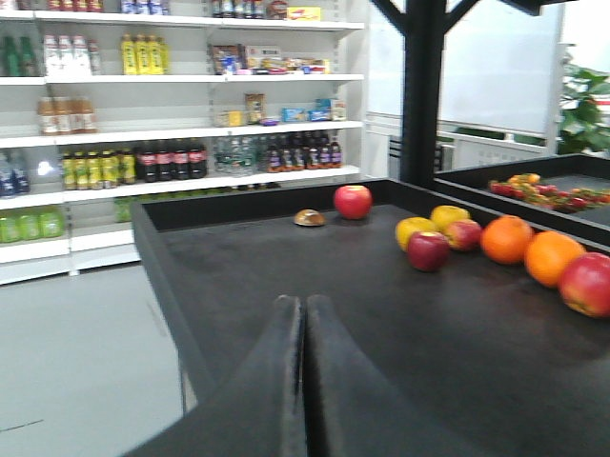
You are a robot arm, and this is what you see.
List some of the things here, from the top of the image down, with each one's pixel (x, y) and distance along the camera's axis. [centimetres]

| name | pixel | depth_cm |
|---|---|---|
| yellow bottle | [141, 45] | 251.7 |
| yellow bottle | [128, 48] | 249.8 |
| yellow bottle | [165, 51] | 262.5 |
| white bottle | [51, 55] | 236.4 |
| yellow bottle | [155, 61] | 256.9 |
| green bottle | [28, 62] | 247.8 |
| white bottle | [81, 63] | 242.4 |
| dark soda bottle | [197, 152] | 280.7 |
| dark soda bottle | [180, 155] | 277.6 |
| dark soda bottle | [164, 157] | 275.0 |
| red apple | [354, 202] | 117.8 |
| yellow apple | [442, 216] | 105.1 |
| yellow apple | [405, 228] | 97.3 |
| red apple | [463, 234] | 97.6 |
| orange fruit | [505, 240] | 90.5 |
| red apple | [427, 251] | 87.4 |
| orange fruit | [548, 253] | 81.1 |
| red apple | [584, 285] | 71.1 |

